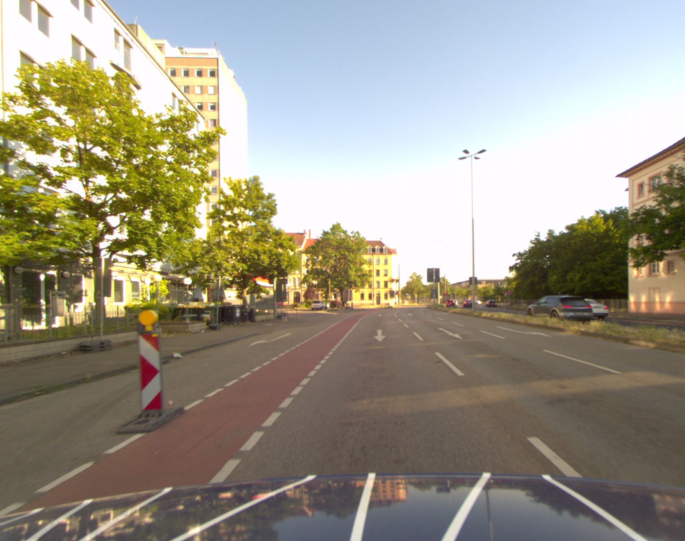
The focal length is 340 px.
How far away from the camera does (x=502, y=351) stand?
9755 mm

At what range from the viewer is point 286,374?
25.4 ft

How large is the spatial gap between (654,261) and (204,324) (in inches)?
1207

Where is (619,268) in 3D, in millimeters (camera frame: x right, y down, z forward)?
(29146, -227, 33188)

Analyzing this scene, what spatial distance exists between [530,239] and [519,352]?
2007 inches

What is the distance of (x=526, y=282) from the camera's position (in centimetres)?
4558

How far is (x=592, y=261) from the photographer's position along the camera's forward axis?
119 ft

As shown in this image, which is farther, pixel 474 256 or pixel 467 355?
pixel 474 256

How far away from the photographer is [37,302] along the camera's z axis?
17906 millimetres

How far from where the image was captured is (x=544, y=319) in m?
16.5

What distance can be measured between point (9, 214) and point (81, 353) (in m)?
7.11

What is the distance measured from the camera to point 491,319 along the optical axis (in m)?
22.1

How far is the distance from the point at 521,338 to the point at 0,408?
567 inches

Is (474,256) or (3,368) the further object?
(474,256)

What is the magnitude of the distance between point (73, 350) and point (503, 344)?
543 inches

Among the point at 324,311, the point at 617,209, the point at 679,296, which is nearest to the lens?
the point at 679,296

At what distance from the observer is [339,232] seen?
67.8 m

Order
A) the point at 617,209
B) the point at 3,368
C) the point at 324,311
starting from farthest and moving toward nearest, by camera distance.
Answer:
the point at 617,209, the point at 324,311, the point at 3,368

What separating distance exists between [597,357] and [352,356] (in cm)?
666

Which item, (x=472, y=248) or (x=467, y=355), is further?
(x=472, y=248)

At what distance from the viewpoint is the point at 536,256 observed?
148 feet

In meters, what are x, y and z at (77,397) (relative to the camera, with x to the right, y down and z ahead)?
(-5.12, 2.50, 6.91)

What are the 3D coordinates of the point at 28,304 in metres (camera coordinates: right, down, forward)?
(-15.09, 1.76, 17.86)
